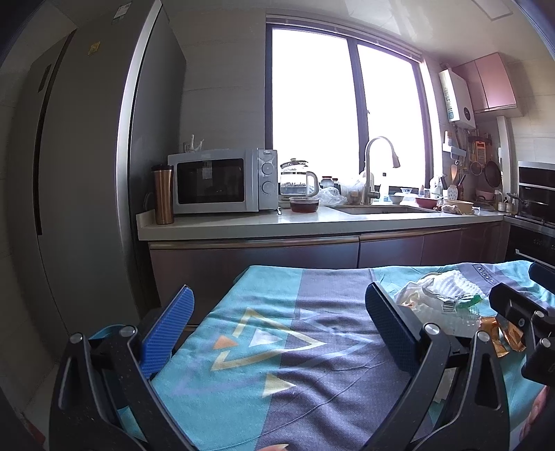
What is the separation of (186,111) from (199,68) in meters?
0.31

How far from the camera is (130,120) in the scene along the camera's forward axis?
0.50 meters

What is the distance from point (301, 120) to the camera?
127.4cm

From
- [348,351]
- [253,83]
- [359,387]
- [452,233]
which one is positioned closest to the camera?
[359,387]

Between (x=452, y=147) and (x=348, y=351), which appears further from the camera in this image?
(x=452, y=147)

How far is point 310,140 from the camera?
1.31m

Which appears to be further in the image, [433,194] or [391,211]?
[433,194]

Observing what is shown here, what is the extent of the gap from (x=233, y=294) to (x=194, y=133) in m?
1.02

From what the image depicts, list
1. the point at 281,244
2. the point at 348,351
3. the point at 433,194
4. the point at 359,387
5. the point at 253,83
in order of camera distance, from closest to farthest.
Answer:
the point at 359,387 < the point at 348,351 < the point at 281,244 < the point at 253,83 < the point at 433,194

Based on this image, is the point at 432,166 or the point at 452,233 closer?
the point at 452,233

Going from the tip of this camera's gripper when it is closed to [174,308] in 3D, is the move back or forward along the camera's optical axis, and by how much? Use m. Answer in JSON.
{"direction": "back", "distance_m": 0.041}

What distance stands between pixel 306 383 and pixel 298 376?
0.01m

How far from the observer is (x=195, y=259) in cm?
63.3

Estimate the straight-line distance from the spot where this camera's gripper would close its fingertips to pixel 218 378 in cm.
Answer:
16.3

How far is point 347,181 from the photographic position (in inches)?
45.04

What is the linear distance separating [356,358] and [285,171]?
972 millimetres

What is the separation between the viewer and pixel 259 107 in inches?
43.43

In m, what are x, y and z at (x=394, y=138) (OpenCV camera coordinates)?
(0.902, -0.675, 1.398)

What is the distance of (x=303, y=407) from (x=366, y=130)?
1.57 meters

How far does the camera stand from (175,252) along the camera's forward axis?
0.62 meters

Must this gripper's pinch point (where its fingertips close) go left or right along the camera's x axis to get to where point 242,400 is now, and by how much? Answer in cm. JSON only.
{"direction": "left", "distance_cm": 3.7}

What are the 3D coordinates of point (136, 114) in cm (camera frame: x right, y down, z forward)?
(-48.0, -37.1, 52.9)

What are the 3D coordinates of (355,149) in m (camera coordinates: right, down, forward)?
(0.533, -0.523, 1.357)

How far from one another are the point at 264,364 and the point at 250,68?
1.40 meters

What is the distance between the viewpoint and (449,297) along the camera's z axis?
0.17 m

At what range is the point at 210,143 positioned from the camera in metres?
1.09

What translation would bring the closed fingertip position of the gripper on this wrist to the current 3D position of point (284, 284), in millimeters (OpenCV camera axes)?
(11, 87, 295)
